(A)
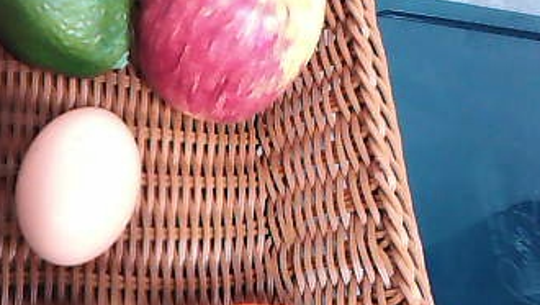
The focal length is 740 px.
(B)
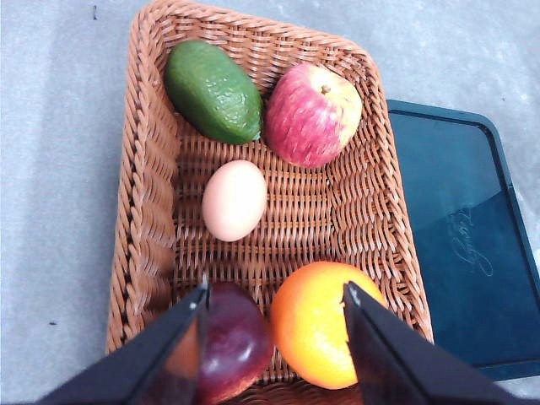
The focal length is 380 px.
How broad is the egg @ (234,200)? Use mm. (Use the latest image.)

Around 45 mm across.

